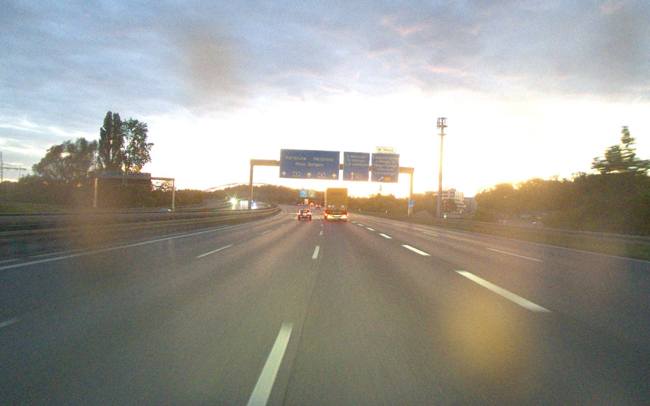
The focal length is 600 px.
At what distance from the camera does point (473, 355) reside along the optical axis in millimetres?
6373

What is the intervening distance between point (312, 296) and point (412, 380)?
5.37m

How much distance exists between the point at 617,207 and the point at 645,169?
2812 mm

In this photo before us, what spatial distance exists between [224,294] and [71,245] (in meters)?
15.4

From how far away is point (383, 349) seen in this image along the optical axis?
21.8 feet

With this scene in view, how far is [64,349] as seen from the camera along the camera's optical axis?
6558 mm

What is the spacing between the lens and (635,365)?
6.02 metres

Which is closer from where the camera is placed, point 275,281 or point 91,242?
point 275,281

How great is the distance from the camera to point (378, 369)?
578cm

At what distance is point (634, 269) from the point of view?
16.2 m

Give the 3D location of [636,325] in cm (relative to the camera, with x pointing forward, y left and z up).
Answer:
(819, -429, -161)

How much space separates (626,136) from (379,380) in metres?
34.1

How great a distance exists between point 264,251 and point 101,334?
47.9ft

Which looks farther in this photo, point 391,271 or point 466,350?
point 391,271

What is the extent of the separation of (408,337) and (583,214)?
3335 centimetres

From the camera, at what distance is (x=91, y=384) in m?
5.21

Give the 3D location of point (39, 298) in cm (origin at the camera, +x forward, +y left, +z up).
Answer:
(1021, 482, -153)

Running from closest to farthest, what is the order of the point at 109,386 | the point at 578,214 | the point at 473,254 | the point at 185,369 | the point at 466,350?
the point at 109,386, the point at 185,369, the point at 466,350, the point at 473,254, the point at 578,214

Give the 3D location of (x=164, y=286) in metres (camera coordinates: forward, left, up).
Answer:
(11.99, 3.18, -1.59)

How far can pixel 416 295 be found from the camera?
10.8 meters

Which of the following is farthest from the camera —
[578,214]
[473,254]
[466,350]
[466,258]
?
[578,214]

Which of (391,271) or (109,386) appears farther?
(391,271)

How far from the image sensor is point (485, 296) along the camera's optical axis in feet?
35.6
